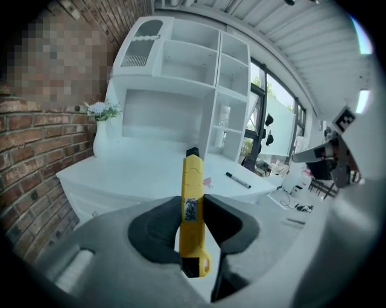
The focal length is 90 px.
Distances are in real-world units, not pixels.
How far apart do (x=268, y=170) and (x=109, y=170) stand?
2.123m

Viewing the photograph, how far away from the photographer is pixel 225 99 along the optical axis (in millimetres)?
616

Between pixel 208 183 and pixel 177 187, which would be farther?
pixel 208 183

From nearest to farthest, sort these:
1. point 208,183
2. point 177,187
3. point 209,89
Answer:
point 177,187 < point 208,183 < point 209,89

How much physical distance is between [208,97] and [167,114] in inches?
14.91

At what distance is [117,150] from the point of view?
0.537 metres

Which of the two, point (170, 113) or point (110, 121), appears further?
point (170, 113)

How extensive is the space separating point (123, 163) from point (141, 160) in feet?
0.330

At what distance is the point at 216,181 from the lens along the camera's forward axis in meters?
0.375

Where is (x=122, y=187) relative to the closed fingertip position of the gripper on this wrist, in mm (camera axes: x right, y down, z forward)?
(-227, 62, 125)

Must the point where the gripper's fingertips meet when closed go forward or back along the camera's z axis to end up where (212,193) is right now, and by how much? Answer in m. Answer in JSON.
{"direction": "forward", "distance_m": 0.184}

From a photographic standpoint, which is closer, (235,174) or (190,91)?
(235,174)

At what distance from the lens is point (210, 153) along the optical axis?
0.862 meters

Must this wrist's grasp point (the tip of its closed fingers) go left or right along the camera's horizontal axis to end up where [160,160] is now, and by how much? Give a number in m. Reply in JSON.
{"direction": "left", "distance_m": 0.195}

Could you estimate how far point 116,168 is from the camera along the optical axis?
33.0cm

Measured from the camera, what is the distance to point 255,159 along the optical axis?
1446 millimetres

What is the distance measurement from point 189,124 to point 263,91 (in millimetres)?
1587

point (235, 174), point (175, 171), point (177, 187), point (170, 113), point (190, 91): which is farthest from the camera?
point (170, 113)

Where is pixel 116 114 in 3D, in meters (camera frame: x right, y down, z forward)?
(-0.431, -0.210, 0.405)

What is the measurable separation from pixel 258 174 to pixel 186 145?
1489 mm

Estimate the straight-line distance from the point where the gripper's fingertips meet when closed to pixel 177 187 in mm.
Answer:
208

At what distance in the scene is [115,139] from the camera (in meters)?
0.581

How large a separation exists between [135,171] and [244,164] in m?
1.512

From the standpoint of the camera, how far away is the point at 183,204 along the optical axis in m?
0.097

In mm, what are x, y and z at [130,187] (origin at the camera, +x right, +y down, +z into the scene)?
(-196, 117, 245)

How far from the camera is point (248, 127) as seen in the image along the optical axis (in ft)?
4.926

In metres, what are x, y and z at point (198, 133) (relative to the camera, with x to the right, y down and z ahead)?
(0.058, -0.181, 0.884)
